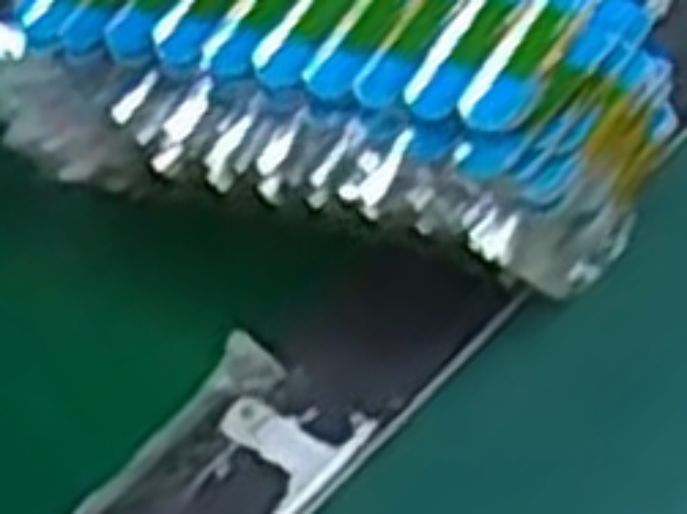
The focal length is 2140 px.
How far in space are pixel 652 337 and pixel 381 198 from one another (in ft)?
0.255

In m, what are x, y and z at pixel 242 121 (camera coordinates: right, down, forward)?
(-0.026, -0.035, 0.548)

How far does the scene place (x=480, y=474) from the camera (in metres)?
0.505

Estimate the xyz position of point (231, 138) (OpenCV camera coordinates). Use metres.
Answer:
(-0.029, -0.030, 0.546)

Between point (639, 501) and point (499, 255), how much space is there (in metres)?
0.074

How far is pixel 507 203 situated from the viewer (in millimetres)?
523

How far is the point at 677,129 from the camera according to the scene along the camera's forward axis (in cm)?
60.0

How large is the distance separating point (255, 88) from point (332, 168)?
3.2 cm

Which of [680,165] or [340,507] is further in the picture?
[680,165]

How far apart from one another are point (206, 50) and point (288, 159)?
48 mm

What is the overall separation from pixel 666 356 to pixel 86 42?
17.7cm

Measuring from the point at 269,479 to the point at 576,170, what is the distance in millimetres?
113

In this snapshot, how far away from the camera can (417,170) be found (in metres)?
0.527

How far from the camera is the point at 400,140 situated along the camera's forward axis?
0.530m

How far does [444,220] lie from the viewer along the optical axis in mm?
524

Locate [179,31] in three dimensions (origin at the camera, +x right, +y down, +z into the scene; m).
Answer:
(-0.044, -0.060, 0.568)

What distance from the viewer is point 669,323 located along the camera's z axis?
0.545 m

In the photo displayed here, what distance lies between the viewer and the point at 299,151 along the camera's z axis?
0.542 m

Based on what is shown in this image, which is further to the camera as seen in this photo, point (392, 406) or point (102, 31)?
point (102, 31)

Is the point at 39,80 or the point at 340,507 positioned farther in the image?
the point at 39,80

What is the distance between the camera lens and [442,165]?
20.66 inches
